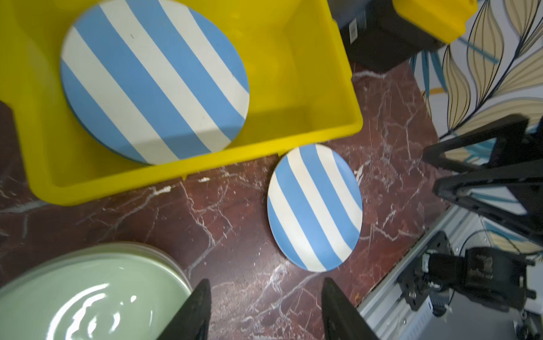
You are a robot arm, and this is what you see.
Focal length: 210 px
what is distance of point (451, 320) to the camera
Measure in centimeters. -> Roughly 47.9 cm.
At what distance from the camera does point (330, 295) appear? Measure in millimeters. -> It's roughly 83 mm from the lens.
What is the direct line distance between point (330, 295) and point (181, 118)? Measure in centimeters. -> I'd say 24.2 cm.
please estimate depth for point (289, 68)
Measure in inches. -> 15.3 in.
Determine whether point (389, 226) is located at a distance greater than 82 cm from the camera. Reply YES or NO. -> NO
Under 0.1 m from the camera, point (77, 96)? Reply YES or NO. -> NO
